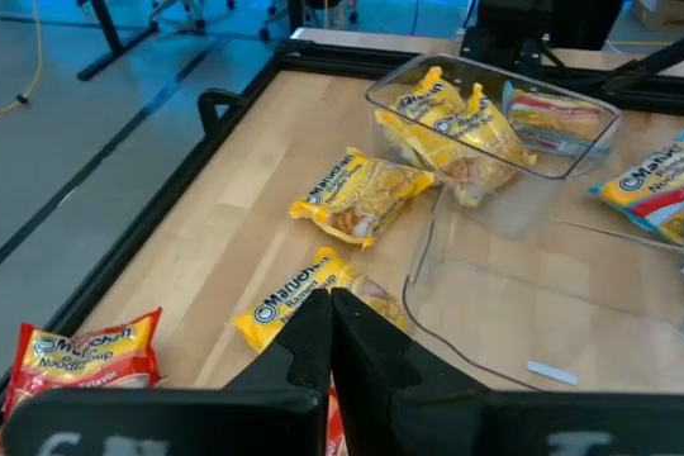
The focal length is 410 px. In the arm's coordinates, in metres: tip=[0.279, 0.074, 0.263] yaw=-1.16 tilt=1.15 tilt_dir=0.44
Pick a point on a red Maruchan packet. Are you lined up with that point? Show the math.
Red Maruchan packet: at (103, 359)
Going straight down, the gripper lands: below the image
Offset right in the image: about -0.182 m
Offset up in the image: about 0.108 m
Image right, in the arm's axes = (cos(yaw), sin(yaw)) = (cos(-1.16), sin(-1.16)) = (0.399, -0.917)
Image up, in the arm's axes = (-sin(yaw), cos(yaw)) = (0.917, 0.399)
Move = offset right * image right + offset up * image up = -0.182 * (0.399, -0.917) + 0.108 * (0.917, 0.399) = (0.026, 0.210) m
Goal = tip + move = (0.279, 0.074) + (0.026, 0.210) = (0.305, 0.284) m
Distance to move = sqrt(0.026^2 + 0.210^2) = 0.212 m
Lined up (within 0.02 m)? 0.212 >= 0.02, so no
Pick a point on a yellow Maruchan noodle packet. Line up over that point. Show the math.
Yellow Maruchan noodle packet: at (351, 204)
Going straight down, the gripper lands: below the image
Offset right in the image: about 0.046 m
Offset up in the image: about 0.286 m
Image right, in the arm's axes = (cos(yaw), sin(yaw)) = (cos(-1.16), sin(-1.16)) = (0.399, -0.917)
Image up, in the arm's axes = (-sin(yaw), cos(yaw)) = (0.917, 0.399)
Move = offset right * image right + offset up * image up = 0.046 * (0.399, -0.917) + 0.286 * (0.917, 0.399) = (0.281, 0.072) m
Goal = tip + move = (0.279, 0.074) + (0.281, 0.072) = (0.560, 0.146) m
Distance to move = sqrt(0.281^2 + 0.072^2) = 0.290 m
Lined up already (within 0.02 m)? 0.290 >= 0.02, so no
